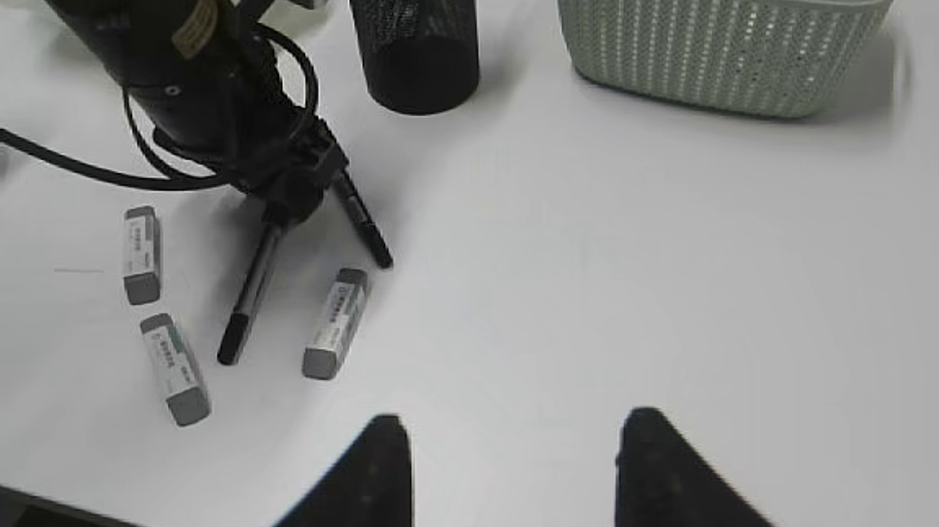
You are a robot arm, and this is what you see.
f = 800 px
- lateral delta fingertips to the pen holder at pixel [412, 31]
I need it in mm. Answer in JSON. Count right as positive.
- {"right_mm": -54}
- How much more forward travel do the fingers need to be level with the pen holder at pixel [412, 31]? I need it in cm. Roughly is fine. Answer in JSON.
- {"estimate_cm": 39}
